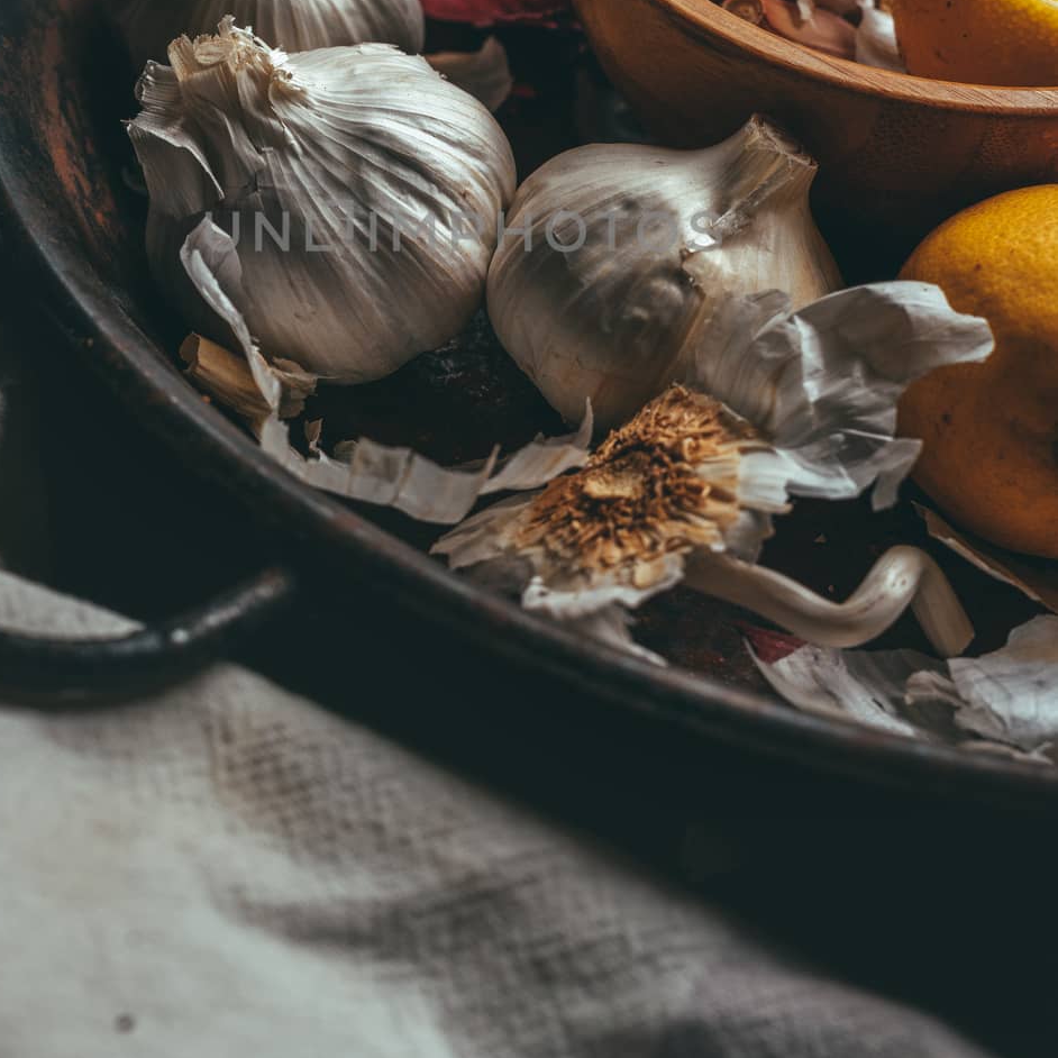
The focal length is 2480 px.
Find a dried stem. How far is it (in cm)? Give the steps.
Pixel: (854, 612)
Edges: (685, 581), (965, 612)
Size in the image = √((965 − 685)² + (612 − 581)²) = 282 px
Real size ≈ 4.1 cm
Depth = focal length × real size / size in the image = 2480 × 4.1 / 282 = 36.1 cm
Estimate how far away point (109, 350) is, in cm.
36.0
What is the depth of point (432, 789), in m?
0.337
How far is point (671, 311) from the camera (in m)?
0.369
